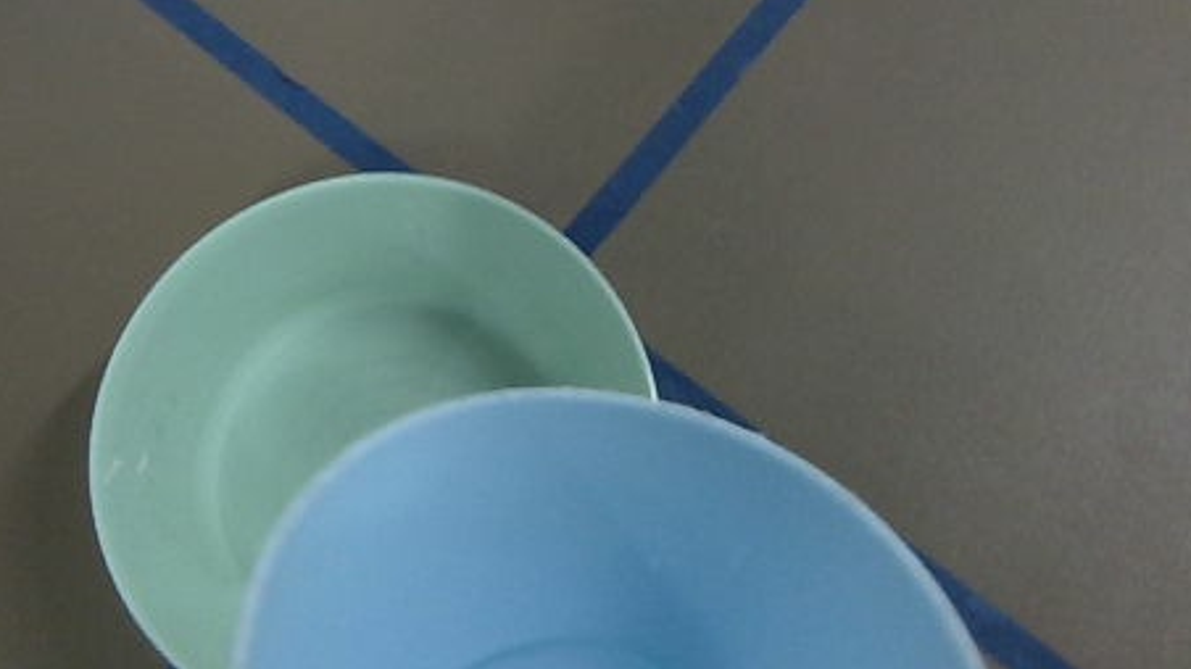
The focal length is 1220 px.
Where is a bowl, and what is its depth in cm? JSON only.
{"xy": [333, 396], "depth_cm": 30.1}
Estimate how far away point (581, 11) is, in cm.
34.7
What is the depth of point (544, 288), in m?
0.28
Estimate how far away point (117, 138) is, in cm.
34.1
